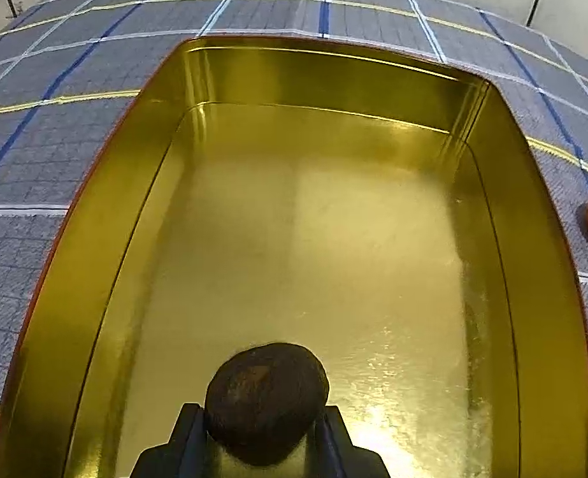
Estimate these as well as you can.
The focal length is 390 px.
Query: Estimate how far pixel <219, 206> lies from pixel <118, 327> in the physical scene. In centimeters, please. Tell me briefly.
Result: The direct distance between pixel <118, 327> and pixel <219, 206> works out to 7.3 cm.
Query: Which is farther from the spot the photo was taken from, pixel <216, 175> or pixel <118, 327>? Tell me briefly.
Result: Comparing how far pixel <216, 175> and pixel <118, 327> are from the camera, the farther is pixel <216, 175>.
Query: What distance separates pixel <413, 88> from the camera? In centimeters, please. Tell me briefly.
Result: From the lens, pixel <413, 88> is about 20.5 cm away.
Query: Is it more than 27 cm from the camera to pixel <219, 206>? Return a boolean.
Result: false
